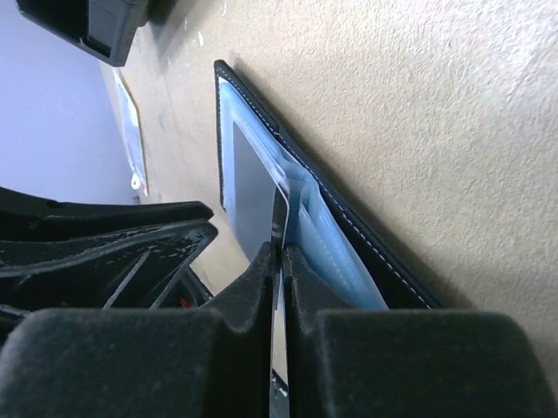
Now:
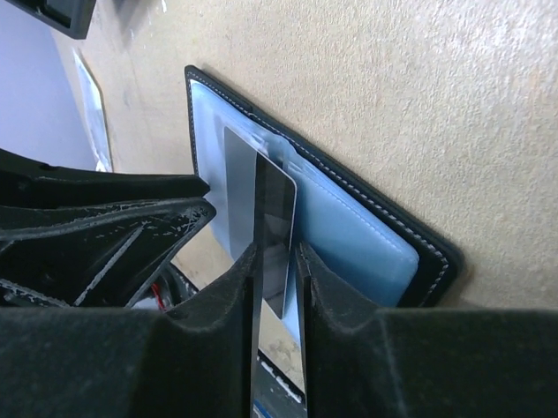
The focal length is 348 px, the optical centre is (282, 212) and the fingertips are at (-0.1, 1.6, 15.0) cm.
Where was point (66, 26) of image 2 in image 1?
[106, 55]
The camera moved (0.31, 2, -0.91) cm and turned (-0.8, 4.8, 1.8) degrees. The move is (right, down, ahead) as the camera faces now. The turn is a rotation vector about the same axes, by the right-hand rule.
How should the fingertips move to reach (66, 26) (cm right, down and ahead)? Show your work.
In image 1: (106, 55)
Lens distortion: small
With the camera's turn undone = (106, 55) rotated by (0.8, -4.8, -1.8) degrees = (61, 48)
Shift in y = 48 - 26 = 22 px
Pixels from centre = 48 - 212 = -164 px
Depth = (focal length * move down - pixels from centre * move ahead) / shift = (348 * 2 - (-164) * (-0.91)) / 22 = (696 - 149.24) / 22 = 546.76 / 22 = 24.9 cm
Right of the camera ≈ -15.7 cm
Down from the camera ≈ -13.6 cm
From the fingertips = (right, down, depth) - fingertips = (-15.7, -13.6, 24.9) - (-0.1, 1.6, 15.0) = (-15.6, -15.2, 9.9) cm
If I closed now, would that point be between the fingertips? no
